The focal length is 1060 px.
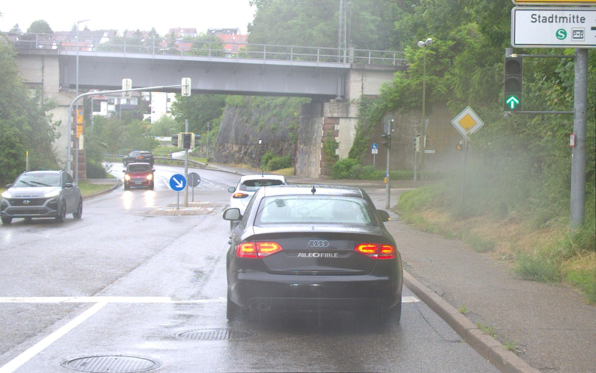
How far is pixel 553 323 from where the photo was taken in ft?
33.9

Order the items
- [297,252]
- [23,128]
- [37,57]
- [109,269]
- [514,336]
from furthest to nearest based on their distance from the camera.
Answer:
[37,57]
[23,128]
[109,269]
[297,252]
[514,336]

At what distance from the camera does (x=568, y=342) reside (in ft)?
30.0

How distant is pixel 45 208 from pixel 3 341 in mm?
22253

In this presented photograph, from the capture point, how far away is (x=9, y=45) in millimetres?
61366

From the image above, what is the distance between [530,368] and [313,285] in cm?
242

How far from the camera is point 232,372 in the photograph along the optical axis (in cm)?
811

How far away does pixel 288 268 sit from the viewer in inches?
383

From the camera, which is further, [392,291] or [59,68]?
[59,68]

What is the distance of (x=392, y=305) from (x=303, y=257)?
0.92 metres

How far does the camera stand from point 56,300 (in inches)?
492

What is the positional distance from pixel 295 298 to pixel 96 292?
4.62 m

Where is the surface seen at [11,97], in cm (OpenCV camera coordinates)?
(-1616, -483, 6050)

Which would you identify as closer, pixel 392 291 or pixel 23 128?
pixel 392 291

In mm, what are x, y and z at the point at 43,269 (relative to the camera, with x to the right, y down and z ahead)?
(-3956, 1341, 16666)

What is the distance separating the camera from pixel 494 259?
1879cm

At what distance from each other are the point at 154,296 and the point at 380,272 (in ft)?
14.3

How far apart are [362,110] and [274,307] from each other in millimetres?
66460

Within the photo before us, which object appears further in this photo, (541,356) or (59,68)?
(59,68)

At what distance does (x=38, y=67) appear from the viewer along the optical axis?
70.7 m

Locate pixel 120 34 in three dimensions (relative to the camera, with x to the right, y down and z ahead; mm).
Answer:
(-11771, -9845, 71404)

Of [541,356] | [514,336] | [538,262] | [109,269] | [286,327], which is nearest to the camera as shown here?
[541,356]

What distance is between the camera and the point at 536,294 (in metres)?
12.9
